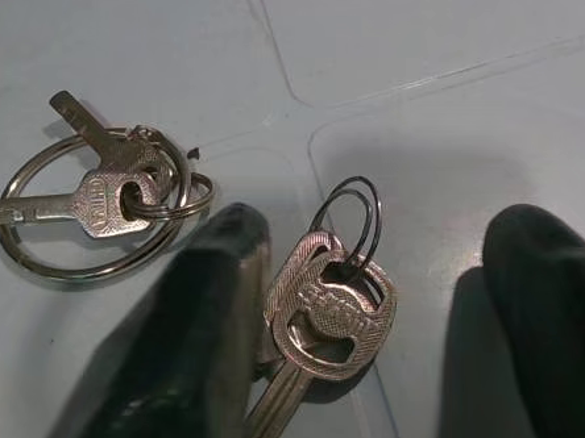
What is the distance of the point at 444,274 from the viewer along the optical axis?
109 mm

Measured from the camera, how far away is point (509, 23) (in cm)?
16.2

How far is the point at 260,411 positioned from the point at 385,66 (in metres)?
0.100

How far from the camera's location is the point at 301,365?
0.311ft

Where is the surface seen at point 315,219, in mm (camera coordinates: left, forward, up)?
(-5, 117, 0)

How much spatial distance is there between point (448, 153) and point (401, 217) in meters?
0.024

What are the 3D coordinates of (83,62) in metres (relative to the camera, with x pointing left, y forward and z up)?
(0.058, 0.153, 0.044)

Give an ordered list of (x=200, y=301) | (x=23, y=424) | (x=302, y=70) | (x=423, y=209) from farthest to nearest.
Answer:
(x=302, y=70) → (x=423, y=209) → (x=23, y=424) → (x=200, y=301)

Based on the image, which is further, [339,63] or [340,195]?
[339,63]

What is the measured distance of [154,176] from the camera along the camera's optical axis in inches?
4.79

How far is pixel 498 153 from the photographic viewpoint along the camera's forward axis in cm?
12.9

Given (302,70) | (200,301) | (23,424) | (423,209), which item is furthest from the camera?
(302,70)

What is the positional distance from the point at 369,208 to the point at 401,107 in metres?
0.036

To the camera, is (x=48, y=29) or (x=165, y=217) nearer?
(x=165, y=217)

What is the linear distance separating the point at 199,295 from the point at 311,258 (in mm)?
34

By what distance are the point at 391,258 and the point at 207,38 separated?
0.091 meters

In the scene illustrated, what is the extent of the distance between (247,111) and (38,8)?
0.082 m

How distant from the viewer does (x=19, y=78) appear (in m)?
0.150

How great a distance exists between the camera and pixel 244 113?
0.139 metres

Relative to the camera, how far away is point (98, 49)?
0.157m

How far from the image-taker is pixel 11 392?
0.326ft

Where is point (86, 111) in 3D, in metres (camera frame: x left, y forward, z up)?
(0.050, 0.133, 0.026)
